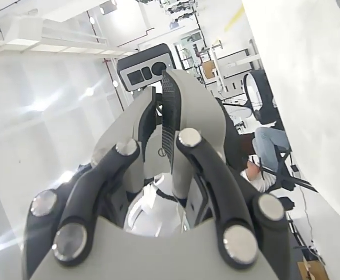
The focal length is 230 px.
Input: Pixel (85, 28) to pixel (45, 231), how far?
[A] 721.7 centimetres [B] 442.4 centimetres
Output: A
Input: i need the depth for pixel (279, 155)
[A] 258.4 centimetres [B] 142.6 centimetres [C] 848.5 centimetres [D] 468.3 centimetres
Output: A
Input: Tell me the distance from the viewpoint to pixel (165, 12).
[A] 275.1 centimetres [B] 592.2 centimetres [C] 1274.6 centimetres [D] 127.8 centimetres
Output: B
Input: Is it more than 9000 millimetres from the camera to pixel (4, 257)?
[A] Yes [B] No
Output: B
